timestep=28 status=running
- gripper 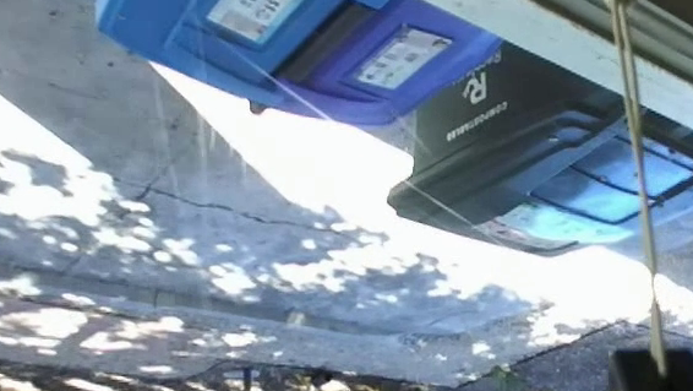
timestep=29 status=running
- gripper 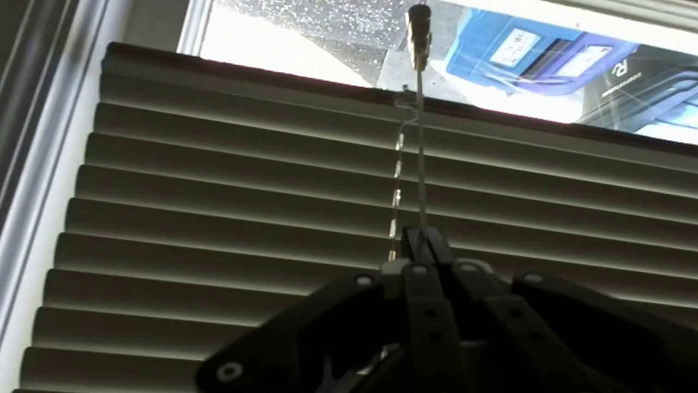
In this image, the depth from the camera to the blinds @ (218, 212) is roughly 0.22 meters.
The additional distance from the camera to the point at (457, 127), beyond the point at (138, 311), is 0.06 meters.
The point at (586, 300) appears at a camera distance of 0.11 meters.
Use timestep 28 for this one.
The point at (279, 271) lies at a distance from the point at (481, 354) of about 1.97 meters.
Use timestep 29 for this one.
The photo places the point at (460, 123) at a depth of 0.27 meters.
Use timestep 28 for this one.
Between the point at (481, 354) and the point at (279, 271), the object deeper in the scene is the point at (481, 354).
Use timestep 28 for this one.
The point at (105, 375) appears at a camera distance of 6.80 meters.
